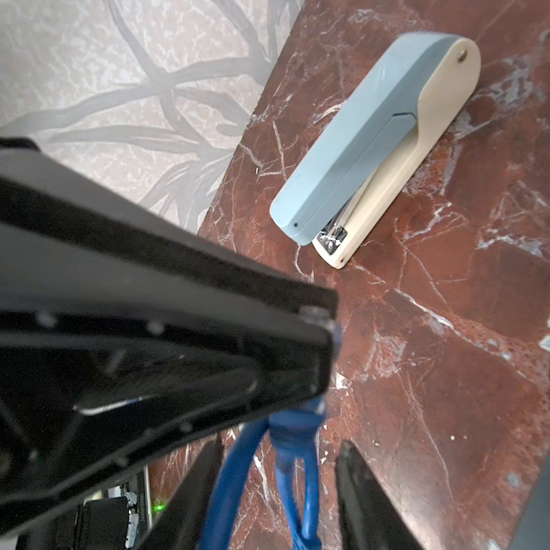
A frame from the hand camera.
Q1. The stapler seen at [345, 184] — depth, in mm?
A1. 205 mm

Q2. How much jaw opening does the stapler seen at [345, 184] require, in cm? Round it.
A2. 6 cm

